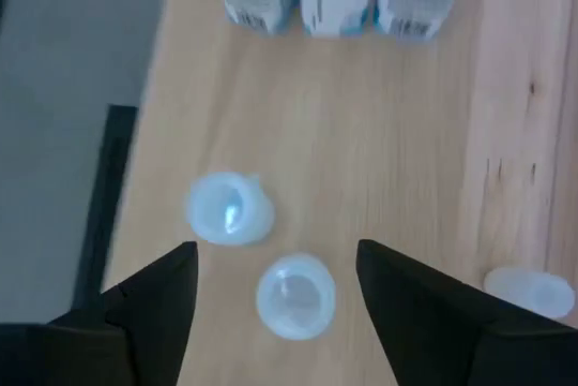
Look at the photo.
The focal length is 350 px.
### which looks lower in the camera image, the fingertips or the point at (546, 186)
the fingertips

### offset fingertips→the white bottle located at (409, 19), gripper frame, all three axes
right: 7.5 centimetres; up: 8.1 centimetres; forward: 10.3 centimetres

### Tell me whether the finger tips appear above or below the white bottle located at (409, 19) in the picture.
below

